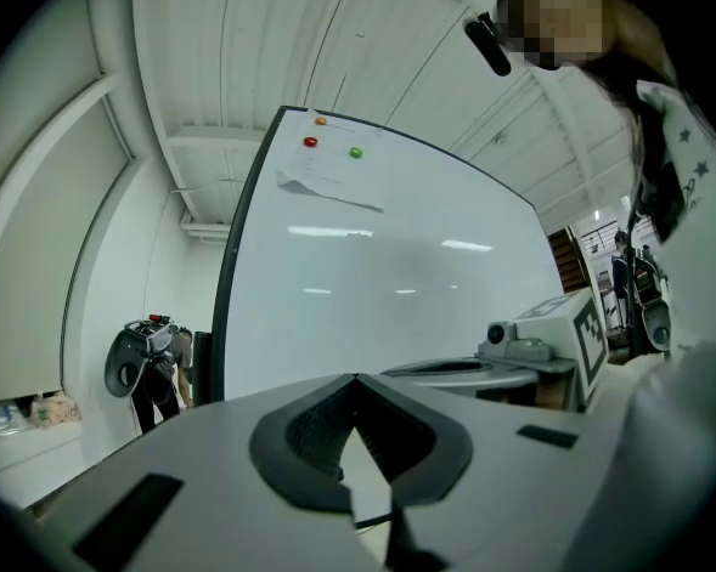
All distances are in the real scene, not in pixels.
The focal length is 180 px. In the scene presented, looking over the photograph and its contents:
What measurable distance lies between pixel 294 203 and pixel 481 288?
1.441ft

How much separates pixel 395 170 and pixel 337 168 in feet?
0.494

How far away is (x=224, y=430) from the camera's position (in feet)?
0.146

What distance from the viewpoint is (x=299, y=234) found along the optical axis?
28.0 cm

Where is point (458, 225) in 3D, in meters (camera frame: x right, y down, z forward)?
(0.255, -0.154, 0.420)

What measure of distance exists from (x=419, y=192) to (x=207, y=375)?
20.97 inches

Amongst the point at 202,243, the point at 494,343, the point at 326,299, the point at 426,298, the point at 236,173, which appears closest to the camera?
the point at 494,343

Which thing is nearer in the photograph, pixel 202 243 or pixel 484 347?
pixel 484 347

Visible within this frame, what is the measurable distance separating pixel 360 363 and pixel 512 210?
833mm

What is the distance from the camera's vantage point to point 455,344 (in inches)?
12.69

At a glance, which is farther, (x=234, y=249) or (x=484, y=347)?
(x=234, y=249)

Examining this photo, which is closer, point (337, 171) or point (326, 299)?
point (326, 299)

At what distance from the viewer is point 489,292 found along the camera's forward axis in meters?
0.394

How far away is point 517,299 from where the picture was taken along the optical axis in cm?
43.8

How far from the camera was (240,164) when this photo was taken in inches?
53.16

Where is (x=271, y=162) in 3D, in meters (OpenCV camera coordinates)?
(-0.167, -0.243, 0.298)

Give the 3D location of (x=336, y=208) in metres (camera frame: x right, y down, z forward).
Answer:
(-0.039, -0.141, 0.315)

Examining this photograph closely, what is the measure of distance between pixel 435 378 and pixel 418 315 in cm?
21.6

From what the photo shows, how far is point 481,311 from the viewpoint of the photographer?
36.9 cm

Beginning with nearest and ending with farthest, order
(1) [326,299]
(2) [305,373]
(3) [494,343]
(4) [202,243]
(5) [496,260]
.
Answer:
1. (3) [494,343]
2. (2) [305,373]
3. (1) [326,299]
4. (5) [496,260]
5. (4) [202,243]

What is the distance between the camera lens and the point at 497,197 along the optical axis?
573 mm

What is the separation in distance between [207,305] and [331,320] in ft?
7.468

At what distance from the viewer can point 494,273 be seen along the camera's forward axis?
421 mm
